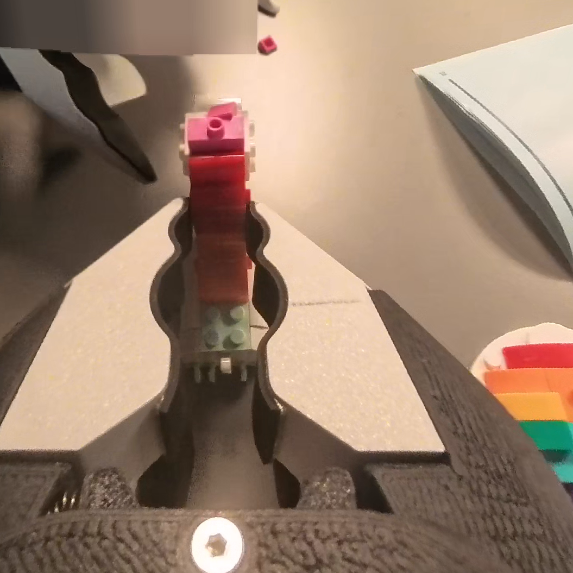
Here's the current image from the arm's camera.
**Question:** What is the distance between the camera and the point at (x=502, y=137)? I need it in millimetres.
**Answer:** It's 193 mm away.

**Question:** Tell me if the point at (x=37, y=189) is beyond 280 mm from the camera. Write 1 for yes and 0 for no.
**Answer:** 0

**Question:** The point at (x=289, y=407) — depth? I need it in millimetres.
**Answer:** Roughly 73 mm.

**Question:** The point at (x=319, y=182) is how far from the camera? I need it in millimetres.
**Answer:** Roughly 201 mm.

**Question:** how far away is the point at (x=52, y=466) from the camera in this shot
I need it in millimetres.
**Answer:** Estimated at 62 mm.

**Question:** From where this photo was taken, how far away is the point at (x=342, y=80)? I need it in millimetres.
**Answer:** About 228 mm.

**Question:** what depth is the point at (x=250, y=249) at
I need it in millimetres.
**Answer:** Around 131 mm.

